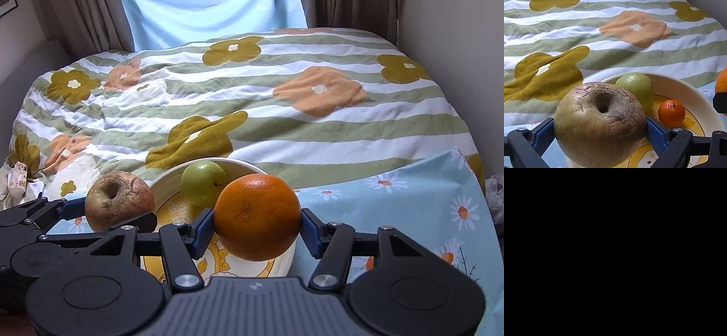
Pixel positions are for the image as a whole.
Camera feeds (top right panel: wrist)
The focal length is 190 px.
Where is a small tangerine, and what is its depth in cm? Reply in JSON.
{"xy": [671, 114], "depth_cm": 22.3}
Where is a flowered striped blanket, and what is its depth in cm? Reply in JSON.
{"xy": [552, 38], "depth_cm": 70.1}
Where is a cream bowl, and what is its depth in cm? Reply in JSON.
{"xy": [700, 97], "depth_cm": 24.0}
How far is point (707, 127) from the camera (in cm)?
22.3
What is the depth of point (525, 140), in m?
0.089
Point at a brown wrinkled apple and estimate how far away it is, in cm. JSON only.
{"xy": [599, 125], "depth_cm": 11.7}
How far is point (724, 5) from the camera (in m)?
0.871
